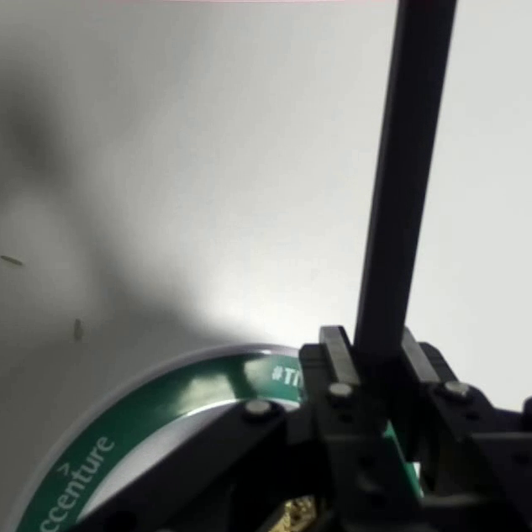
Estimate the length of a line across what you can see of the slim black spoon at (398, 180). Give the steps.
True span ≈ 1.2 cm
Edges: (375, 177), (427, 185)
Span in the image = √((427 − 375)² + (185 − 177)²) = 53 px
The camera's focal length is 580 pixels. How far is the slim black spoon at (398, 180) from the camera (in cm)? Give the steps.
Depth = focal length × true span / span in the image = 580 × 1.2 / 53 = 13.1 cm
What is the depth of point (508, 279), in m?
0.316
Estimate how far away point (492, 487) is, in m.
0.092
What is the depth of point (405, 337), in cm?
15.7
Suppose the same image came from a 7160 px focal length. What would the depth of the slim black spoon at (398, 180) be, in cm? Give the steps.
Depth = focal length × true span / span in the image = 7160 × 1.2 / 53 = 162.1 cm
